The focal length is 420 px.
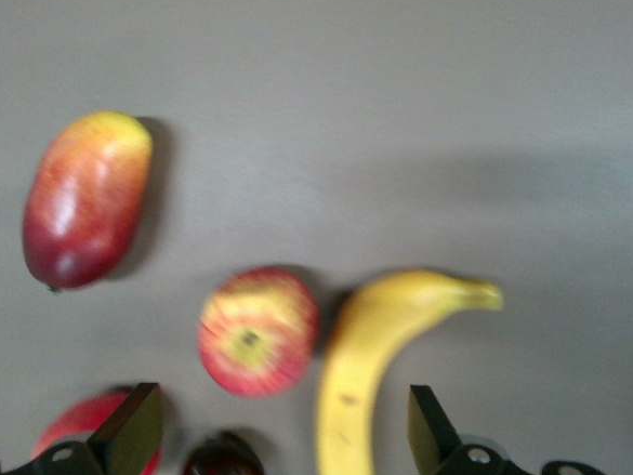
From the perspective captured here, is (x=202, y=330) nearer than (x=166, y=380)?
Yes

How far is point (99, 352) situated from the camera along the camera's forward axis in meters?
0.312

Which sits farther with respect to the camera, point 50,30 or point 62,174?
point 50,30

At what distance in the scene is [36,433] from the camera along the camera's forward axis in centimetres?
32.7

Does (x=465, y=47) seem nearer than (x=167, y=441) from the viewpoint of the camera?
Yes

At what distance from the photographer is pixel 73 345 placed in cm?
31.4

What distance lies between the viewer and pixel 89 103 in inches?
11.44

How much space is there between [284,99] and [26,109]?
0.187 meters

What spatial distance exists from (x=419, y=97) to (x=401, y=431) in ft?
0.739

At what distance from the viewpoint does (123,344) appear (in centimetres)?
30.9

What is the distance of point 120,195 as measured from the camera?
0.254 meters

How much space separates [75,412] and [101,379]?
4.4 centimetres

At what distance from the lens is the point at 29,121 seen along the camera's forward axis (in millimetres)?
297

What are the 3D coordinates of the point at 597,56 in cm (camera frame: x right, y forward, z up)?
(16.5, 25.0, 10.6)

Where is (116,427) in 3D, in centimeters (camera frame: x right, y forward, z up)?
(-5.7, 11.6, -5.4)

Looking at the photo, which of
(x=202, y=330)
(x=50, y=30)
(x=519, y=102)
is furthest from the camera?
(x=50, y=30)

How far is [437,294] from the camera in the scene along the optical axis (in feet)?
0.817

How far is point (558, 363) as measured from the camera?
27.3 cm

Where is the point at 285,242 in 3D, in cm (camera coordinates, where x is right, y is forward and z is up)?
(-2.1, 28.5, -0.4)

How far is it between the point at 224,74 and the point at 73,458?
0.240 m

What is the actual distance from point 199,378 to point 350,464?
12.3 cm

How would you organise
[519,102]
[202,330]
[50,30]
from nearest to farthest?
[202,330] < [519,102] < [50,30]

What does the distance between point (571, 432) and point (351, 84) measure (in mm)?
272
